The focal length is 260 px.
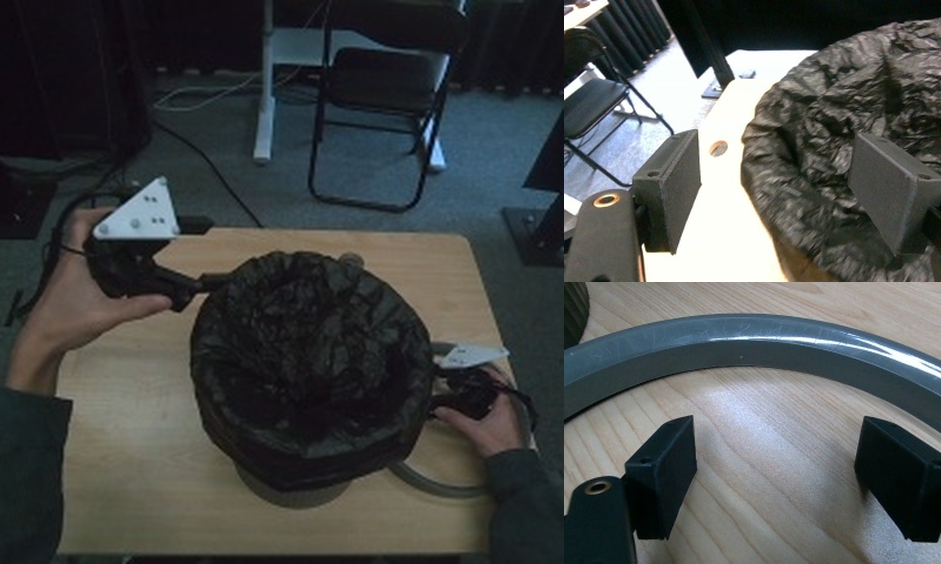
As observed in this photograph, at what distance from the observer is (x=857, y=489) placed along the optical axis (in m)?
0.102

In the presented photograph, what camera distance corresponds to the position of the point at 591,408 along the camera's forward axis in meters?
0.121

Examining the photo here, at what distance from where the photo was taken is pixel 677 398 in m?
0.124

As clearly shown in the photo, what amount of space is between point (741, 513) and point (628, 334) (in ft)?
0.305

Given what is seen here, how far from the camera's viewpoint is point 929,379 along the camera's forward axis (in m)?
0.108

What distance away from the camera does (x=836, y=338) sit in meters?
0.116

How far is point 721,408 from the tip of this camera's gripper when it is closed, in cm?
2.9

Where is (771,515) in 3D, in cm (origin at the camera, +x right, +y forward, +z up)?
(0.7, 9.7, -3.5)

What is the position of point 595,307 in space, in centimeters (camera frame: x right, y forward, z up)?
(-9.8, 15.8, 7.3)

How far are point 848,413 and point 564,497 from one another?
12.6cm

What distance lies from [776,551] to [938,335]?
0.145m

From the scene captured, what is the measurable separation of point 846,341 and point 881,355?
0.054 ft

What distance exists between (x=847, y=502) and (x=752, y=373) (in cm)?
7.4

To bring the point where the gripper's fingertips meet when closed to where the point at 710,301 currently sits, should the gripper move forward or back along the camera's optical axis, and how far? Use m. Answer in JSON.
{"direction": "forward", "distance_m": 0.047}

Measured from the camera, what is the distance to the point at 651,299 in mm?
161

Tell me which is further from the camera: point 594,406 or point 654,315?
point 654,315

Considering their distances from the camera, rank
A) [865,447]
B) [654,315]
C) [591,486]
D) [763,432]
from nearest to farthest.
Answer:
[591,486] < [865,447] < [763,432] < [654,315]

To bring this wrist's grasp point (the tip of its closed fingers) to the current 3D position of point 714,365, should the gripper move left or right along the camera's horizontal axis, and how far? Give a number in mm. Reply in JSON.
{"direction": "left", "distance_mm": 27}

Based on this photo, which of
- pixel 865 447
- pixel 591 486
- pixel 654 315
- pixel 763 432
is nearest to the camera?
pixel 591 486

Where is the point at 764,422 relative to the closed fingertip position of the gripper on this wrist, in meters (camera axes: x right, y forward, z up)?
(-0.002, 0.005, 0.009)

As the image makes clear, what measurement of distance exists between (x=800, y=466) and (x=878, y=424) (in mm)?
37

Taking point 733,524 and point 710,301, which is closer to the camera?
point 733,524

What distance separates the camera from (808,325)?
118 millimetres

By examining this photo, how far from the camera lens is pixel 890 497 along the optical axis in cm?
7.3

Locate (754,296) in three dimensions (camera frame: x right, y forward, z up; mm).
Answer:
(1, 161, 80)

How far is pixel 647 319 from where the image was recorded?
152 millimetres

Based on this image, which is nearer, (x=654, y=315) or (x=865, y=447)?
(x=865, y=447)
